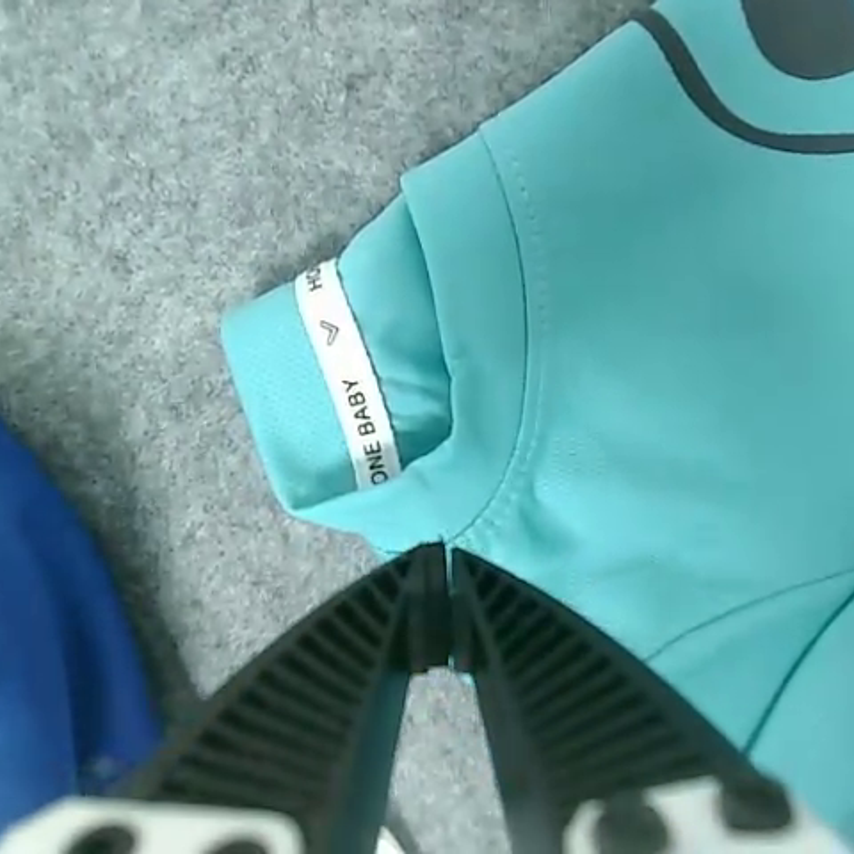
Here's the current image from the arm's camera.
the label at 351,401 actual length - 5 centimeters.
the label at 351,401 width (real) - 1 centimeter.
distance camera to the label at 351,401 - 17 centimeters.
